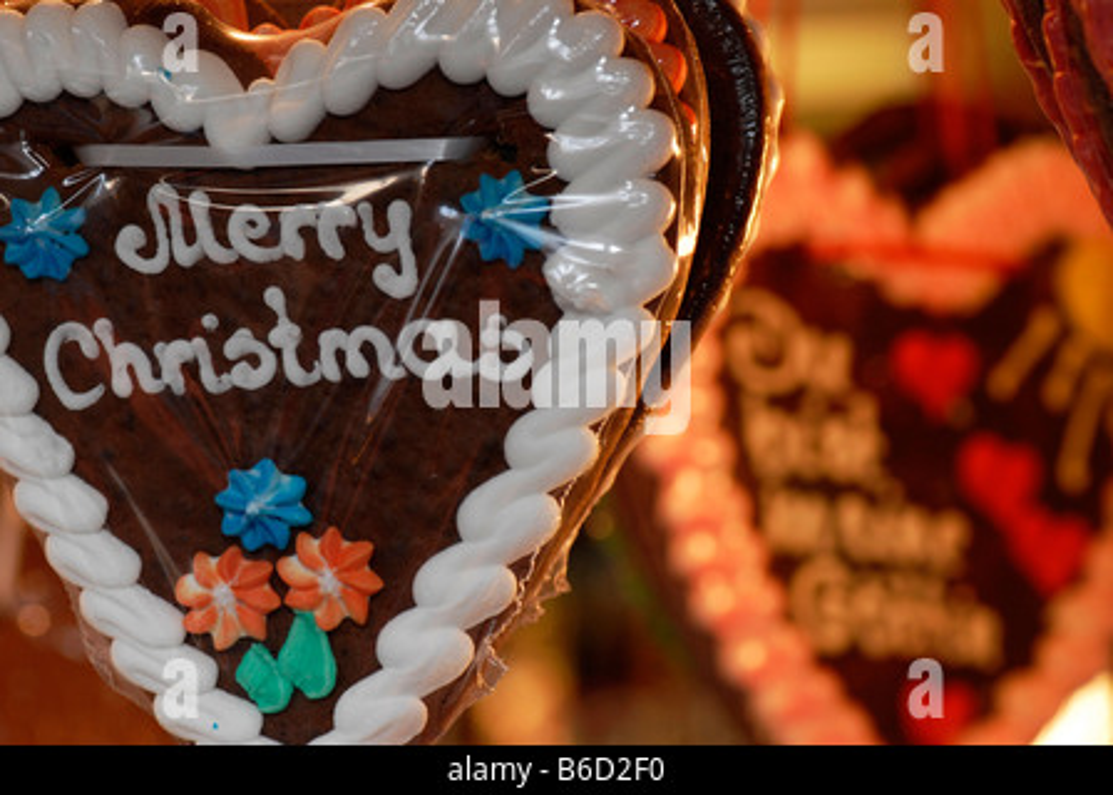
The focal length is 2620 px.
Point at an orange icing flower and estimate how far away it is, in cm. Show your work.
Position in the image: (331, 577)
Edge pixels: (291, 555), (366, 604)
Span in pixels = √((366 − 291)² + (604 − 555)²) = 90 px
Physical span ≈ 2.0 cm
Depth = focal length × physical span ÷ span in pixels = 2620 × 2.0 ÷ 90 = 58.2 cm
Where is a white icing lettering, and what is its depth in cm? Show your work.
Position in the image: (262, 232)
Edge pixels: (120, 232), (411, 242)
Span in pixels = √((411 − 120)² + (242 − 232)²) = 291 px
Physical span ≈ 6.5 cm
Depth = focal length × physical span ÷ span in pixels = 2620 × 6.5 ÷ 291 = 58.5 cm
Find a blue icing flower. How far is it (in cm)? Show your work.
Position in the image: (505, 219)
Edge pixels: (485, 175), (520, 264)
Span in pixels = √((520 − 485)² + (264 − 175)²) = 96 px
Physical span ≈ 2.1 cm
Depth = focal length × physical span ÷ span in pixels = 2620 × 2.1 ÷ 96 = 57.3 cm
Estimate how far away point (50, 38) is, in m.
0.58
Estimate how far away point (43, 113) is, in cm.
58.9
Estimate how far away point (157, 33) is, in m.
0.58
